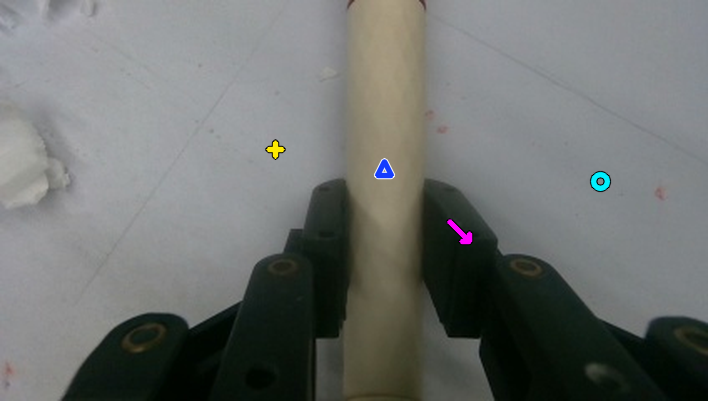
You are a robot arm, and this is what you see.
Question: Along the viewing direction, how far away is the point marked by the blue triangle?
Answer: About 8.6 cm.

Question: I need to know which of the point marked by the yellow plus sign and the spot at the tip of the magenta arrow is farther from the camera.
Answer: The point marked by the yellow plus sign.

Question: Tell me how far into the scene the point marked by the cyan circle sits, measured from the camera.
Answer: About 11.5 cm.

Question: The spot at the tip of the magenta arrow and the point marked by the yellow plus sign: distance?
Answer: About 6.9 cm.

